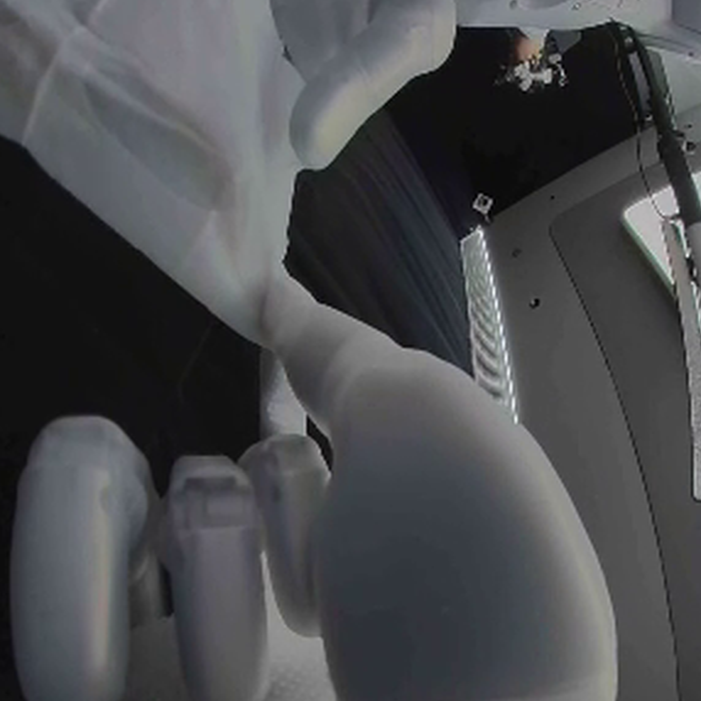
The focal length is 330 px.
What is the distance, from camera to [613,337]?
130.2 centimetres

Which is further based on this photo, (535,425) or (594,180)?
(594,180)

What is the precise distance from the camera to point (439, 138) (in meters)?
2.525

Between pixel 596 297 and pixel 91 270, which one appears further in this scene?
pixel 596 297

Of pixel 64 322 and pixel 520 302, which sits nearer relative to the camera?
pixel 64 322

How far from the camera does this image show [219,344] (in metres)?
0.585

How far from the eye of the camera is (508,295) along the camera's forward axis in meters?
2.058

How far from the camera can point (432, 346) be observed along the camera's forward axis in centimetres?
144.5

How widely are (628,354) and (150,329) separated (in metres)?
1.735

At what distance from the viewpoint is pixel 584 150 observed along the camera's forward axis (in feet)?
7.043

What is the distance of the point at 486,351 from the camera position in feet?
6.031

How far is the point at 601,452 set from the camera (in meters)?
1.082

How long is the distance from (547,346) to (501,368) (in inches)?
10.86

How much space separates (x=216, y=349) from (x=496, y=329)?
179.1 centimetres

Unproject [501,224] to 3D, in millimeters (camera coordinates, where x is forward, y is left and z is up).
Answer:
(2600, -1258, 887)

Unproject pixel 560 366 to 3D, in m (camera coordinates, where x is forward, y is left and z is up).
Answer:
(1.471, -1.049, -0.028)

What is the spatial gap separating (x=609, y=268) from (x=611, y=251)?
0.120 metres

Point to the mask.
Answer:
(106,37)
